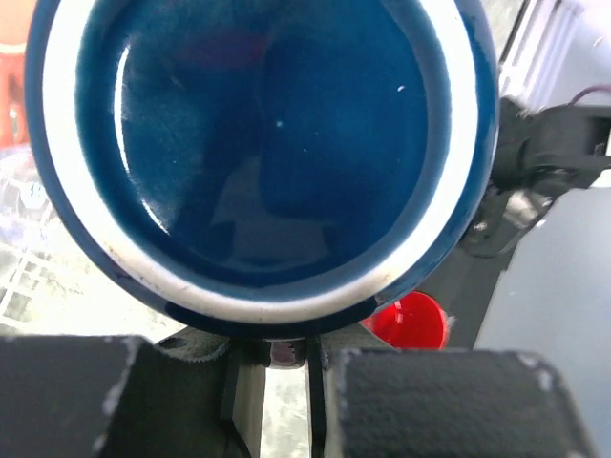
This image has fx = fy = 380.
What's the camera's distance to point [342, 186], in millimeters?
About 77 millimeters.

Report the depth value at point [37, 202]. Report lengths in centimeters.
About 23.6 centimeters.

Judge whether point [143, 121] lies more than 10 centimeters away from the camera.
No.

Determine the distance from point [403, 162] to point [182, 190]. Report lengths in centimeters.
About 4.6 centimeters.

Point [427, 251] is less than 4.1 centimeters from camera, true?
No.

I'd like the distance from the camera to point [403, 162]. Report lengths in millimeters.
About 75 millimeters.

